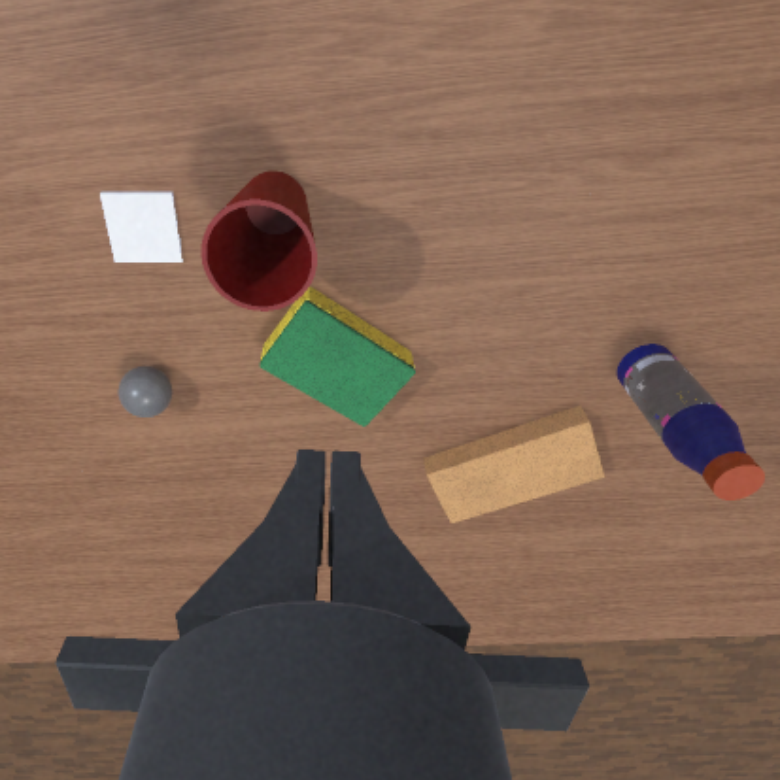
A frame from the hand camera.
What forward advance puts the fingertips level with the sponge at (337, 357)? Approximately 27.2 cm.
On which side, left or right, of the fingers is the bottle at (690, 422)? Right.
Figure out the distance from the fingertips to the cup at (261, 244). It measures 28.6 cm.
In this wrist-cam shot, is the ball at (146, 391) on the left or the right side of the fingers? Easy: left.
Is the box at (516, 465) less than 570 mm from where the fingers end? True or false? True.
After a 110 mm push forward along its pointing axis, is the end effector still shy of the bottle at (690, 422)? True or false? True.
